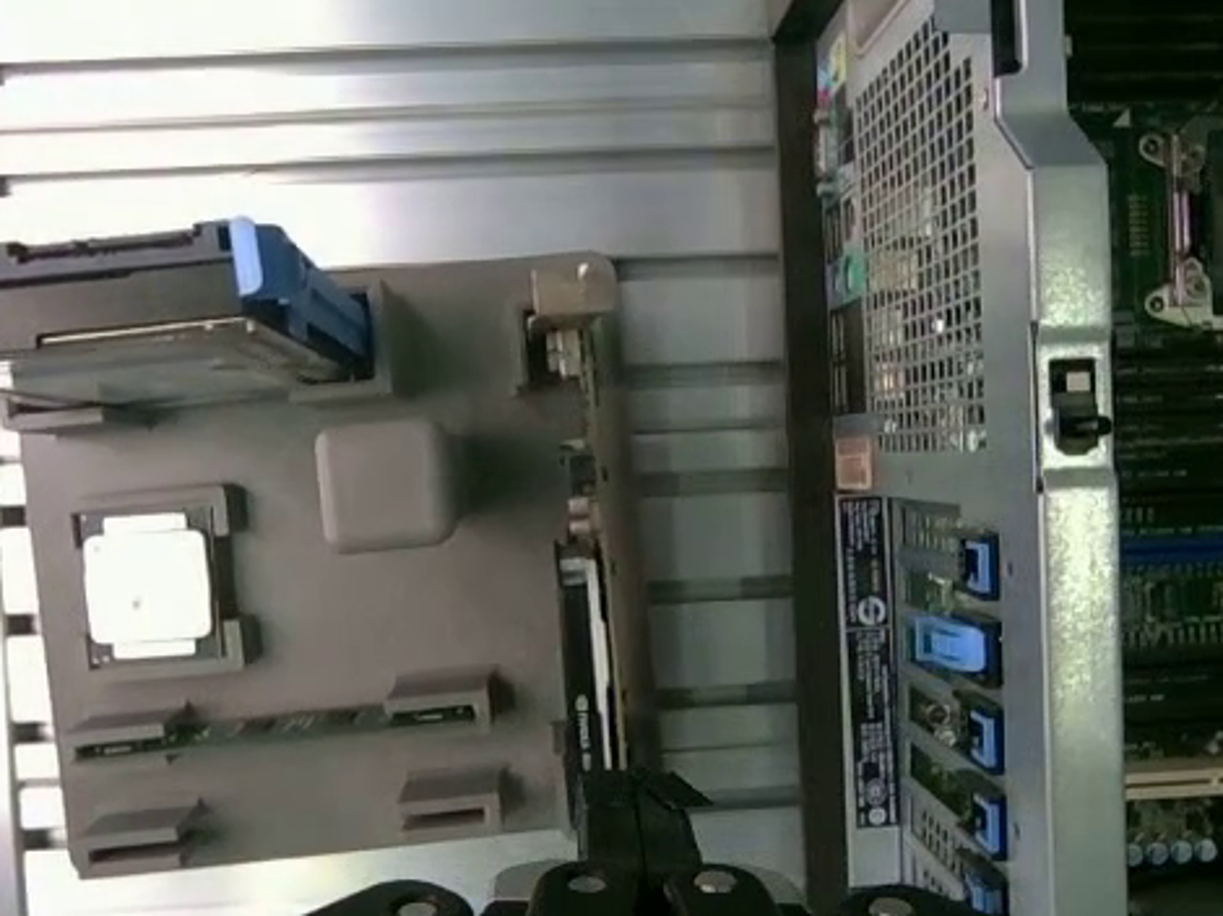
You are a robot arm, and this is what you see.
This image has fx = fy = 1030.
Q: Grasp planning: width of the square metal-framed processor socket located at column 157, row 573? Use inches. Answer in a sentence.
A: The width across the square metal-framed processor socket located at column 157, row 573 works out to 1.9 inches.
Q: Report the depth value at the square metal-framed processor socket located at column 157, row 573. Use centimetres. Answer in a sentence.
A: The depth of the square metal-framed processor socket located at column 157, row 573 is 35.1 centimetres.
